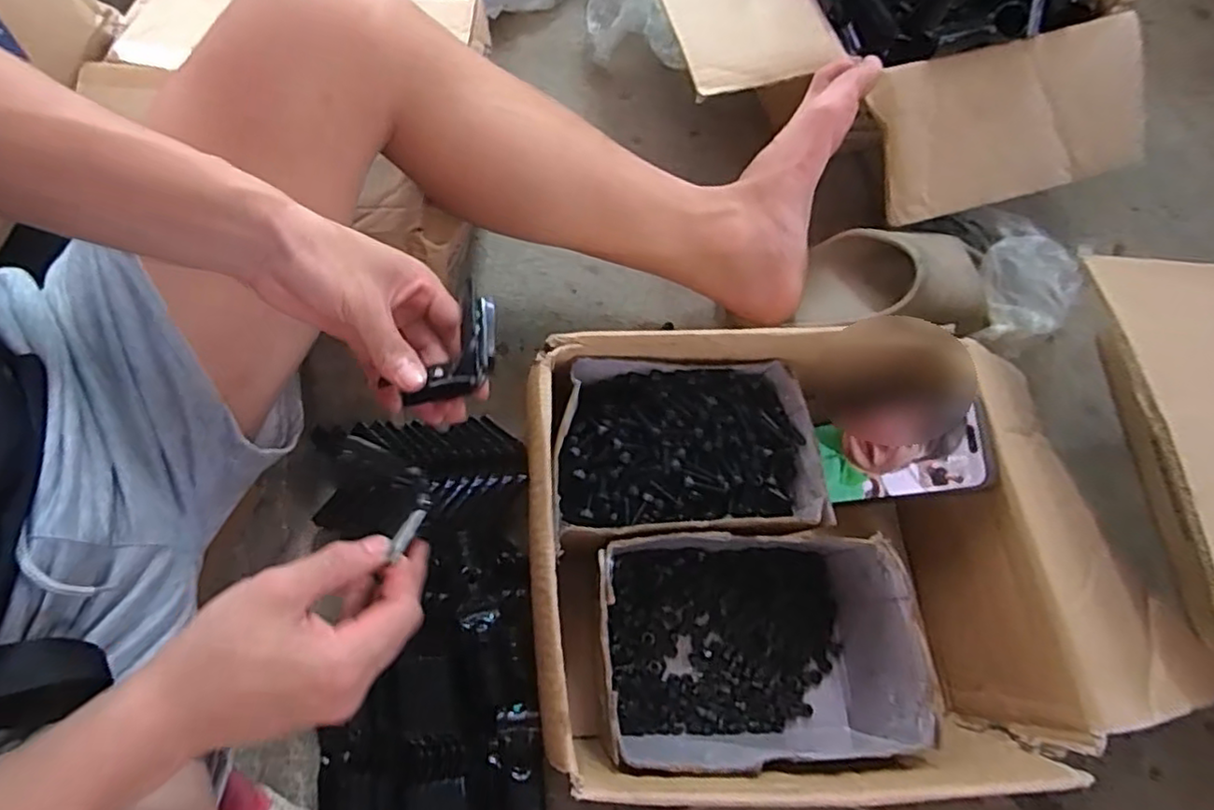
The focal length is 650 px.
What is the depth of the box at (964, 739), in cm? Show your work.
Edges: (543, 739), (1103, 739)
Physical size ≈ 42.1 cm
Apparent size = 1103 - 543 = 560 px
Distance = focal length * physical size / apparent size = 650 * 42.1 / 560 = 48.9 cm
